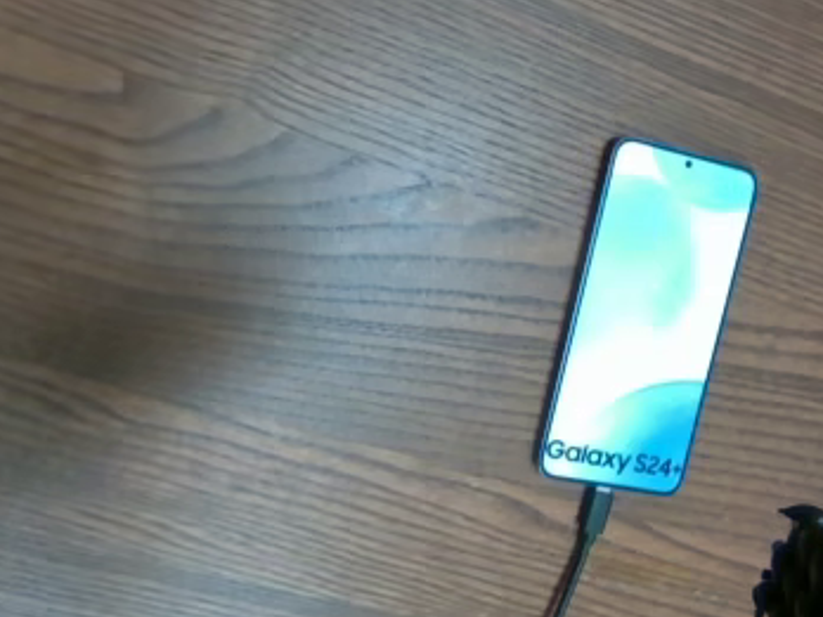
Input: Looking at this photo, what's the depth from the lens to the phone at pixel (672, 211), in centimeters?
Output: 34.1 cm
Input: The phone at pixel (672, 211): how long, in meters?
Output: 0.155 m
